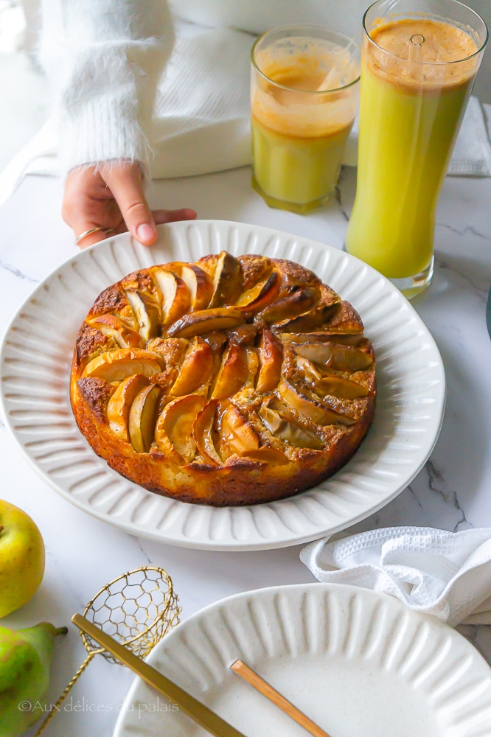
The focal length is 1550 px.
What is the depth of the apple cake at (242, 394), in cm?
106.6
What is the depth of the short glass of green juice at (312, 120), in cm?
123.4
